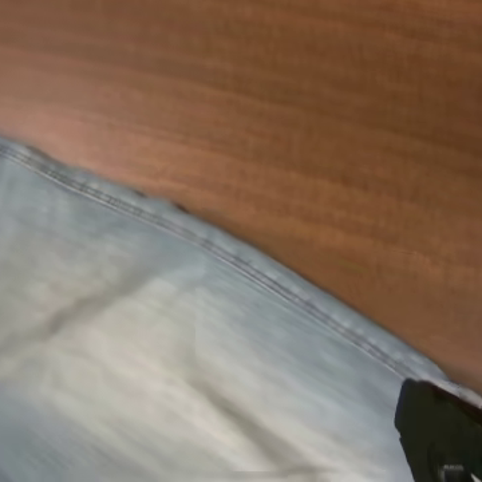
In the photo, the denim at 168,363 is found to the left of the gripper.
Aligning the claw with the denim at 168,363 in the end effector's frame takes 2.0 cm left and 11.7 cm down.
